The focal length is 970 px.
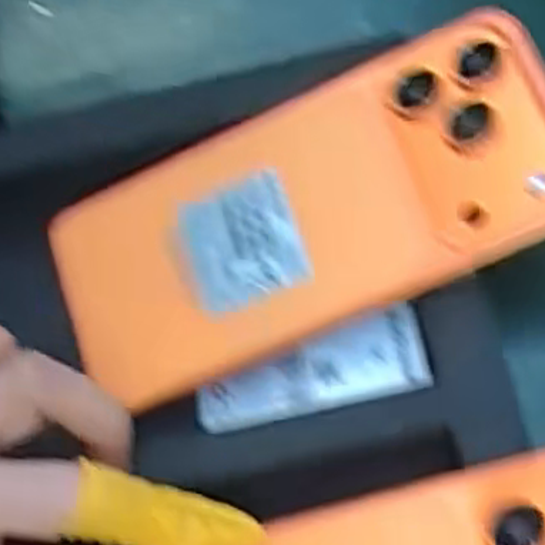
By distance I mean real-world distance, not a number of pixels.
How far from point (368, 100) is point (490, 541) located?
138 mm

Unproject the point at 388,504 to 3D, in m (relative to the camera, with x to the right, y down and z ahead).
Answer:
(0.032, 0.063, 0.259)

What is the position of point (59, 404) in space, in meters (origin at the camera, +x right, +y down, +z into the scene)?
(-0.056, 0.035, 0.258)

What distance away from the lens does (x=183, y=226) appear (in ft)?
1.00

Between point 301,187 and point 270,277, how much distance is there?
2.9 centimetres

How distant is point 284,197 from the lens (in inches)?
11.84

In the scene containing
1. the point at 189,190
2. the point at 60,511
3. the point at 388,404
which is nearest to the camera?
the point at 60,511

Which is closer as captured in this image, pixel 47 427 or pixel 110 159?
pixel 47 427

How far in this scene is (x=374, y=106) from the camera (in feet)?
0.99

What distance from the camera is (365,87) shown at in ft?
1.00

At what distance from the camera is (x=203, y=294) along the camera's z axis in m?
0.30

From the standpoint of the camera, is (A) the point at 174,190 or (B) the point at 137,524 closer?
(B) the point at 137,524

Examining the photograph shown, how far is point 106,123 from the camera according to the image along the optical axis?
0.32m

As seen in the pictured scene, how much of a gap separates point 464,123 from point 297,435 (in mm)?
105

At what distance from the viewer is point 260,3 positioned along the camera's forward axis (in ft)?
1.14

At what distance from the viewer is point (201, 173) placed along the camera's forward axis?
0.31 metres

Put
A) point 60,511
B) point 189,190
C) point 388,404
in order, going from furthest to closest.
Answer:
point 189,190 → point 388,404 → point 60,511

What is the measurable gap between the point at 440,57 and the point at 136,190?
103 mm

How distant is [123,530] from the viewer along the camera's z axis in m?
0.25

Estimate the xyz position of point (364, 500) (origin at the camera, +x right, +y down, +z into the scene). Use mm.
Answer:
(25, 62, 262)

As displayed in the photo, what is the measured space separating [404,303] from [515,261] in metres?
0.04

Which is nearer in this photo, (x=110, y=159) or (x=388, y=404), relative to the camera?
(x=388, y=404)
